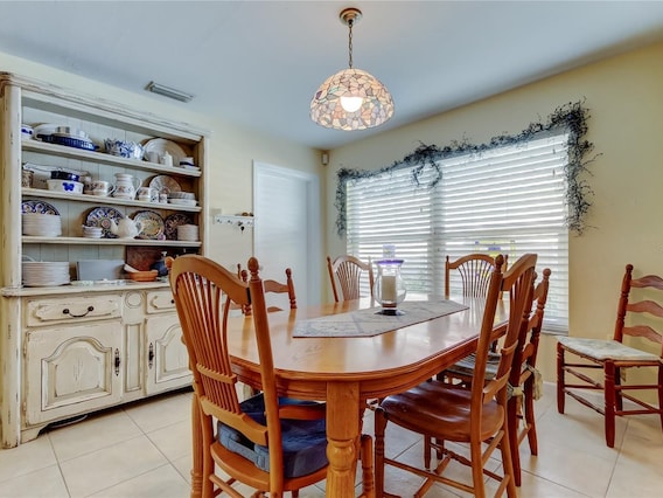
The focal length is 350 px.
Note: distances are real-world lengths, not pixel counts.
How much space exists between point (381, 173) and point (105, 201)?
8.92 ft

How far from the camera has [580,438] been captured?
6.86ft

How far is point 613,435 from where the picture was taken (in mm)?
1990

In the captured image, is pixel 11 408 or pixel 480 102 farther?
pixel 480 102

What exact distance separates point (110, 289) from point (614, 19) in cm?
364

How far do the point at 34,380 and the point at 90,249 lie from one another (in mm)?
1002

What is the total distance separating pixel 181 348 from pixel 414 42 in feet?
9.16

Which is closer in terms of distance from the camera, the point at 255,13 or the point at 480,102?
the point at 255,13

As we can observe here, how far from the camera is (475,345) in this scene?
1399 mm

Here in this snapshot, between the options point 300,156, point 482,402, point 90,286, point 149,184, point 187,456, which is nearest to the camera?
point 482,402

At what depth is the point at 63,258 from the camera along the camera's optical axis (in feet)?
8.38

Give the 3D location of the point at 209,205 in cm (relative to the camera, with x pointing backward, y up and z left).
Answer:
(-342, 43, 121)

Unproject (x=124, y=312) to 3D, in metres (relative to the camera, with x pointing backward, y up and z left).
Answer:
(-2.44, -0.45, 1.47)

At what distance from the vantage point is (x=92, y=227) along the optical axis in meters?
2.56

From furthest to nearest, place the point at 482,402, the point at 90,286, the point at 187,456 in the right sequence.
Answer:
1. the point at 90,286
2. the point at 187,456
3. the point at 482,402

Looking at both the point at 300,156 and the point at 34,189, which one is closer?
the point at 34,189

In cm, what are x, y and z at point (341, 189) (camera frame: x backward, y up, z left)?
(-440, 75, -12)

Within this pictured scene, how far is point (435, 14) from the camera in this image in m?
2.06

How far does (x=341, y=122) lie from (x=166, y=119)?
1.56m

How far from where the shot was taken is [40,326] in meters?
2.10

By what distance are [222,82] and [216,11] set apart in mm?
841

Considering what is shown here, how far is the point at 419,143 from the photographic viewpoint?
3647mm

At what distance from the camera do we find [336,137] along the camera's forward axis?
4.14m
